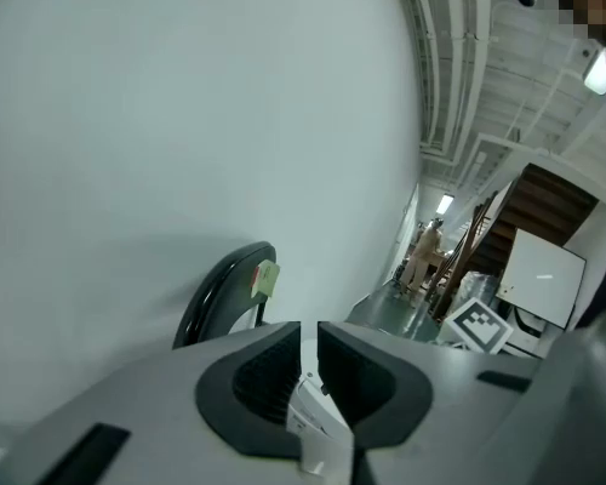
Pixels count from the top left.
Next, the distance between the surface at 330,150 and the chair at 218,287. Answer in cm. Digits only. Answer: 60.2
Can you tell if the chair at 218,287 is closer to the camera than the surface at 361,204? Answer: yes
Estimate the camera's range to the surface at 330,150. Answer in cm. Digits only. Answer: 61.7
Along the viewing direction, how far away is the surface at 306,301, in cm? Digits only. Answer: 96.2
Let me know the depth of the surface at 213,285. Answer in cm. Digits only. Answer: 20.5
